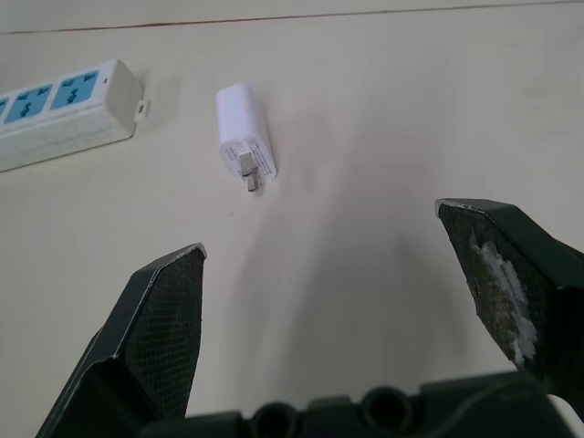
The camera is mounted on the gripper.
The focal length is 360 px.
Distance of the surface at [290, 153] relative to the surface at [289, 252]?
About 59 mm
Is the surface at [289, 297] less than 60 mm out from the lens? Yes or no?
No
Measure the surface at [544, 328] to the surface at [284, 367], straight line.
About 95 mm
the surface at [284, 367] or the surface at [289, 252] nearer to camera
The surface at [284, 367]
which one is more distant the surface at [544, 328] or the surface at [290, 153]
The surface at [290, 153]
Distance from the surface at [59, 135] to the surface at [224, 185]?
About 113 mm
